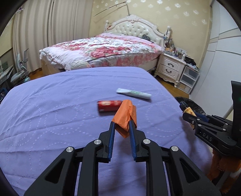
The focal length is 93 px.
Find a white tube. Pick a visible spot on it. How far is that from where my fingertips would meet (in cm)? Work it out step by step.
Where the fingertips would meet: at (121, 125), depth ~ 13.1 cm
White tube: at (134, 93), depth ~ 24.5 cm
Forward = object depth - fingertip depth = 24.5 - 13.1 = 11.4 cm
Right of the fingertips ~ 3.4 cm
Down from the fingertips ~ -5.5 cm
Straight-line distance = sqrt(forward**2 + right**2 + down**2) = sqrt(11.4**2 + 3.4**2 + (-5.5)**2) = 13.1 cm
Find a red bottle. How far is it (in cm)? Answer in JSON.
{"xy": [108, 105], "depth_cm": 19.0}
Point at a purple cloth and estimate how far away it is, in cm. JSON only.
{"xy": [60, 105], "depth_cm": 19.5}
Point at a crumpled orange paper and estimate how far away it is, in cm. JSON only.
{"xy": [125, 115], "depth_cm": 12.9}
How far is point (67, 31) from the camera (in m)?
1.714
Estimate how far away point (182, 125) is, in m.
0.189
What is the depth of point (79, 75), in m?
0.311
